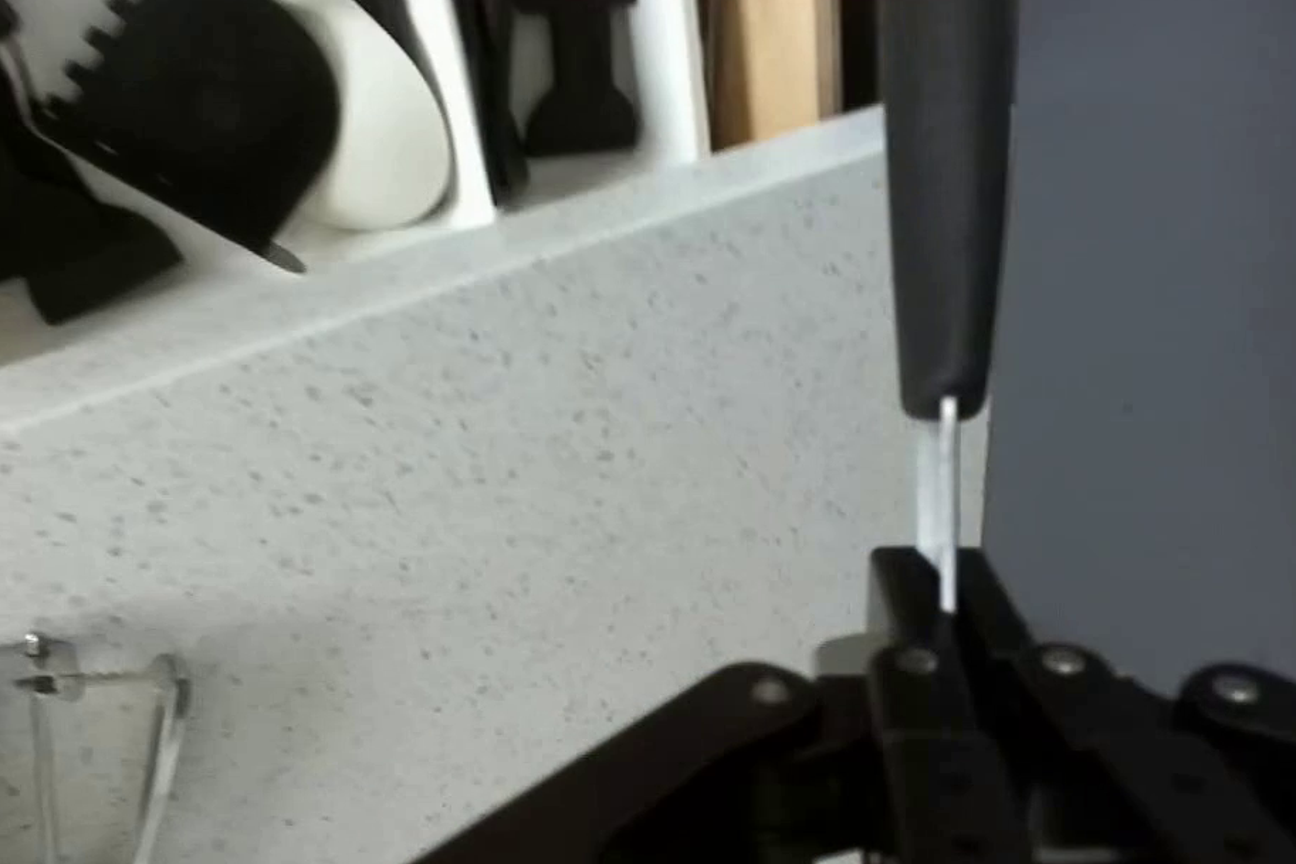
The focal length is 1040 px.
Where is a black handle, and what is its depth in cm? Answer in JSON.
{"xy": [934, 325], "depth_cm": 14.7}
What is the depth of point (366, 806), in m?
0.365
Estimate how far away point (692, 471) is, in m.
0.376
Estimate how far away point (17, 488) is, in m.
0.258
